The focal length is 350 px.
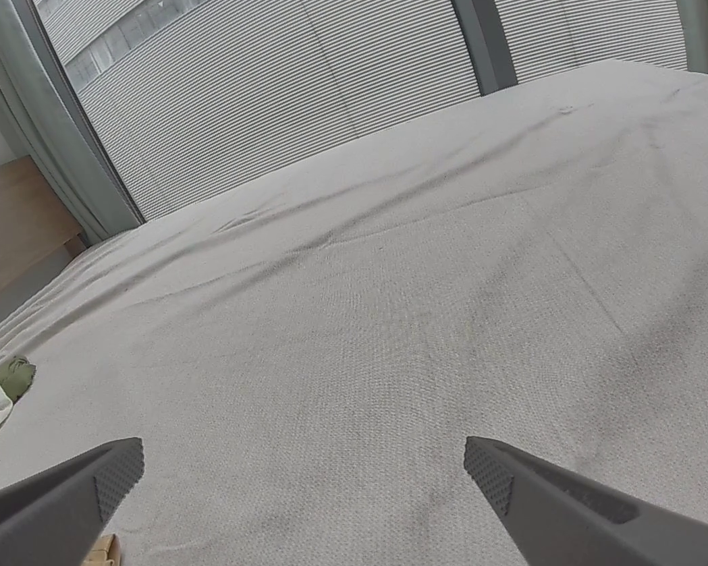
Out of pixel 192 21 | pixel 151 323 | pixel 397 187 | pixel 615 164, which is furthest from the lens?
pixel 192 21

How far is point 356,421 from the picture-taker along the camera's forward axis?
0.624 feet

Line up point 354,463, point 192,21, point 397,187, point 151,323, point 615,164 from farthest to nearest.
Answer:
point 192,21 → point 397,187 → point 151,323 → point 615,164 → point 354,463

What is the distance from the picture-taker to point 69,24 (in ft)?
2.712

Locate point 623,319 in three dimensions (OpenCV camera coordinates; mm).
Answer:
(155, 22, 177)

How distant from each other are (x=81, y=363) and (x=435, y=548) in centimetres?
45.1

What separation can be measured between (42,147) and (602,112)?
1600 mm

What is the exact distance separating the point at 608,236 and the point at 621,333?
0.101m

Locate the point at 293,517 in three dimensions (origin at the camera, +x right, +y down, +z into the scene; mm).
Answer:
(-26, 115, 151)

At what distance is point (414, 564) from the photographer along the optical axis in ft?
0.389

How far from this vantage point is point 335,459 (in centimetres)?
17.3

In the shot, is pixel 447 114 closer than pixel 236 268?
No

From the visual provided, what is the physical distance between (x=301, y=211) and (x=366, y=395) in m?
0.376

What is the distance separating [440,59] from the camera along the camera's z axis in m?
0.957

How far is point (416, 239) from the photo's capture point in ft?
1.105

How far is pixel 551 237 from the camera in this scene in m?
0.263

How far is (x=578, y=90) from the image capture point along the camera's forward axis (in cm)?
60.9

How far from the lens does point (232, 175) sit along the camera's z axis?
113.6cm

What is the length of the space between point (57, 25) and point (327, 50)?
1057 millimetres

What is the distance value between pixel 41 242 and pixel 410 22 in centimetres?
145.9

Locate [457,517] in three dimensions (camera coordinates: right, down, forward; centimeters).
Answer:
(4.6, 9.7, 13.0)

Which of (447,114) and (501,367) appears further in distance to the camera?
(447,114)

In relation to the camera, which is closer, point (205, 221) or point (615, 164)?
point (615, 164)
